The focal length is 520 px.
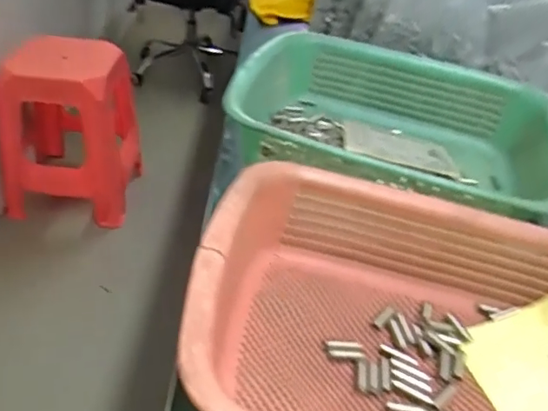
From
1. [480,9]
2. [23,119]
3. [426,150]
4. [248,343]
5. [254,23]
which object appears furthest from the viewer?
[23,119]

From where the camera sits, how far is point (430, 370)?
1.163ft

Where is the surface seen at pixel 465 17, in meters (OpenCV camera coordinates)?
(0.224, -0.220, 0.631)

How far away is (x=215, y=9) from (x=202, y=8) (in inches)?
2.19

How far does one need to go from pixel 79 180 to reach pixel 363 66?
1.151m

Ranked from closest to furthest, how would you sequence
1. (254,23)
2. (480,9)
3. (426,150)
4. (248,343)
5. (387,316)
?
(248,343)
(387,316)
(426,150)
(480,9)
(254,23)

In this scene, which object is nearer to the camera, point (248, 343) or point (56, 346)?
point (248, 343)

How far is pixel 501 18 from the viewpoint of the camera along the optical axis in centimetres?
62.0

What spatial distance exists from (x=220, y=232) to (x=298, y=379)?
11.0cm

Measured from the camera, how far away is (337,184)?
0.390 metres

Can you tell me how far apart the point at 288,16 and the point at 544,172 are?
58.8 cm

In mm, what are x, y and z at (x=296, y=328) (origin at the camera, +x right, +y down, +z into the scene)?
(16, 86, 365)

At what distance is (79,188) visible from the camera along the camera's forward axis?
4.995ft

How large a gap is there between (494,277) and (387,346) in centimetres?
10.4

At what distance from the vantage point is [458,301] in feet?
1.338

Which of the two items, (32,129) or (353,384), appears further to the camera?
(32,129)

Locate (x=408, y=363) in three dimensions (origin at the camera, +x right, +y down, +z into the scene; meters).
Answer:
(0.090, 0.107, 0.356)

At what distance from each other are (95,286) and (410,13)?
1158 millimetres

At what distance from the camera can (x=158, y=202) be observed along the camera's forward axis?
1.754m

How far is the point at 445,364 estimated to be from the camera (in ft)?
1.181

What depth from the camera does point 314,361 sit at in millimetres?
346

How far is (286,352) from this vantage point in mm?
347
